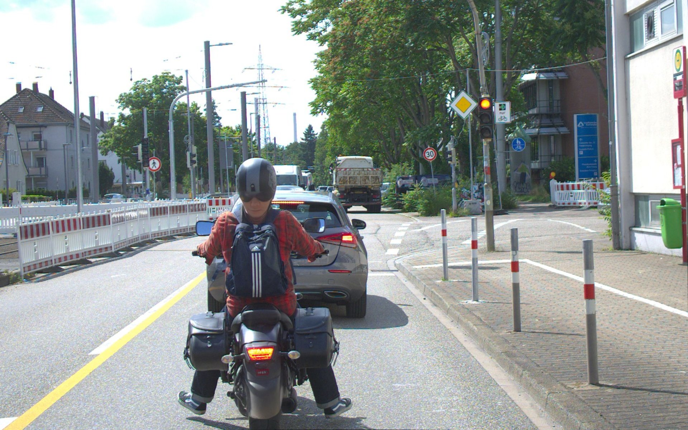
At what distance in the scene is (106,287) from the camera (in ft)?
64.1

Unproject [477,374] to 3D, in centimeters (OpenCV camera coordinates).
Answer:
(107, 128, 967)

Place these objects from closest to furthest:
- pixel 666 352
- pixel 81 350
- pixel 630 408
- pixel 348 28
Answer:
pixel 630 408, pixel 666 352, pixel 81 350, pixel 348 28

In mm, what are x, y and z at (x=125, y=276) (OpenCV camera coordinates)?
(-3837, 1158, 21782)

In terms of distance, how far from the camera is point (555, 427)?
772cm

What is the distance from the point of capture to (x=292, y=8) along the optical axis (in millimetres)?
76504

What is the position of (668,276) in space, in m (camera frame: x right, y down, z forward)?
(4.44, 0.90, 16.70)

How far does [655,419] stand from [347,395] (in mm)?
1894

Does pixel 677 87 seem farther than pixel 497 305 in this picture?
Yes

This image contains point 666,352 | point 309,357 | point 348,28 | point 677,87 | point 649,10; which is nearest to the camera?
point 309,357

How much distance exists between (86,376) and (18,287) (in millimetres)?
11534

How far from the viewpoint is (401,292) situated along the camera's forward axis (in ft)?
56.7

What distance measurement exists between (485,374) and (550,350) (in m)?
0.85

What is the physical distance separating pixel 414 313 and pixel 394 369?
435 centimetres

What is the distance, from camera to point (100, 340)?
11947 millimetres

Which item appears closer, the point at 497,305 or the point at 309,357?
the point at 309,357

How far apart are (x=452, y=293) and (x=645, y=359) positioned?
6557mm

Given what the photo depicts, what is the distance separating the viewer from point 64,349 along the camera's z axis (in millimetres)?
11456

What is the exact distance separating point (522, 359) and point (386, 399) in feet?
5.39

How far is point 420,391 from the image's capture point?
8987mm

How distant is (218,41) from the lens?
6049 centimetres

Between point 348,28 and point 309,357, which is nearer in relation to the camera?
point 309,357

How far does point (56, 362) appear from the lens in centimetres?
1057
